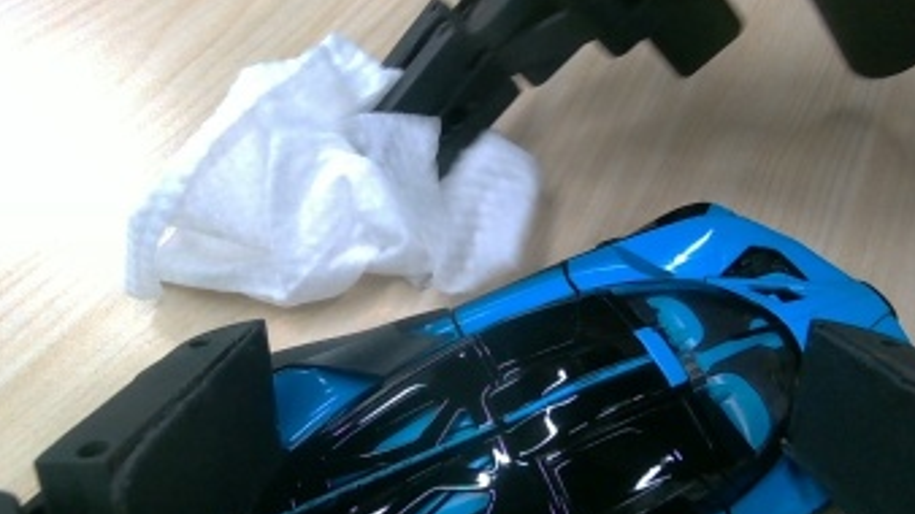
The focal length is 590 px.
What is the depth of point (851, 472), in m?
0.076
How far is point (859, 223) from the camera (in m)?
0.158
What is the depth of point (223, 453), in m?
0.067
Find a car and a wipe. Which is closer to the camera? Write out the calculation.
Car: at (537, 480), depth ~ 8.7 cm
Wipe: at (299, 201), depth ~ 13.2 cm
Depths: 8.7 < 13.2
Answer: car
